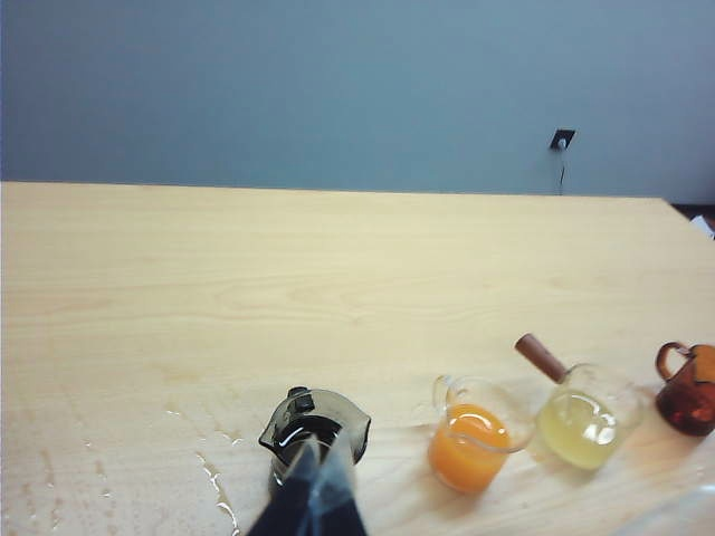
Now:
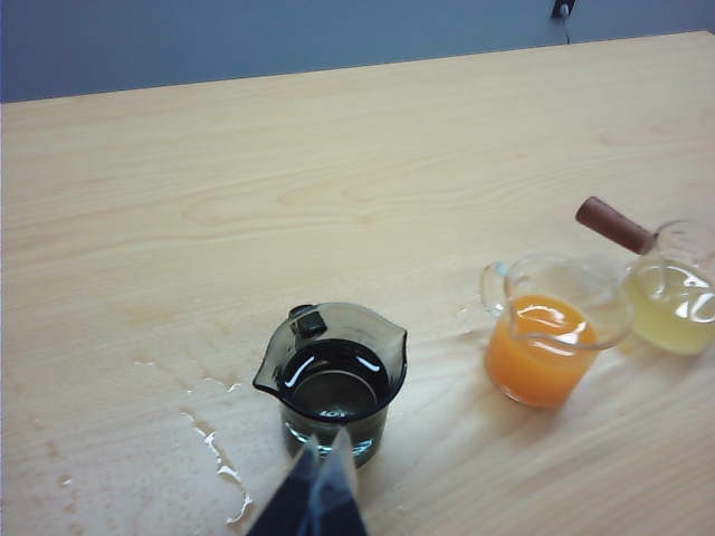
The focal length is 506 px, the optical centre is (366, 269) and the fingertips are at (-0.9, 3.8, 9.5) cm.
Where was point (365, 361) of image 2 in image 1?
[338, 436]
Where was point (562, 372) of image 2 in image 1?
[480, 466]
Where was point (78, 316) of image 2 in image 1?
[127, 368]
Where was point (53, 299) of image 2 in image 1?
[108, 352]
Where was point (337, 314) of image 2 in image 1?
[324, 398]
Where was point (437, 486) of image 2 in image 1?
out of view
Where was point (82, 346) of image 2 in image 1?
[127, 392]
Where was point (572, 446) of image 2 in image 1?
[482, 525]
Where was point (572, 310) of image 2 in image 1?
[496, 421]
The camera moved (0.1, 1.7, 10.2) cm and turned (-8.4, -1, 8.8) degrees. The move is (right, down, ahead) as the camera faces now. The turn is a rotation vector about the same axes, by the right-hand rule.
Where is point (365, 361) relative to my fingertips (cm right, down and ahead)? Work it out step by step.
Match in image 1: (338, 436)
Lens distortion: small
Corrected for the turn = (338, 436) rotated by (8.4, 1, -8.8) degrees = (367, 359)
Shift in x = 367 − 365 = 2 px, too small to triangulate
Estimated depth ≈ 23.7 cm
Right of the camera = (x − centre x) × depth ÷ focal length = (365 − 366) × 23.7 ÷ 506 = 0.0 cm
Down from the camera = (y − centre y) × depth ÷ focal length = (361 − 269) × 23.7 ÷ 506 = 4.3 cm
Offset = (right, down, depth) − fingertips = (0.0, 4.3, 23.7) − (-0.9, 3.8, 9.5) = (0.9, 0.5, 14.2) cm
Between the fingers? no
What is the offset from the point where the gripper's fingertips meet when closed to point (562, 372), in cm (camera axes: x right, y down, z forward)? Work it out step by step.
Match in image 1: (480, 466)
Lens distortion: small
Corrected for the turn = (480, 466) rotated by (8.4, 1, -8.8) degrees = (507, 366)
Shift in x = 507 − 562 = -55 px
Pixels from centre = 507 − 366 = 141 px
Depth = (focal length × move right − pixels from centre × move ahead) ÷ shift = (506 × 0.1 − 141 × 10.2) ÷ (-55) = (50.6 − 1438.2) ÷ (-55) = -1387.6 ÷ (-55) = 25.2 cm
Right of the camera = (x − centre x) × depth ÷ focal length = (562 − 366) × 25.2 ÷ 506 = 9.8 cm
Down from the camera = (y − centre y) × depth ÷ focal length = (372 − 269) × 25.2 ÷ 506 = 5.1 cm
Offset = (right, down, depth) − fingertips = (9.8, 5.1, 25.2) − (-0.9, 3.8, 9.5) = (10.7, 1.3, 15.7) cm
Between the fingers? no
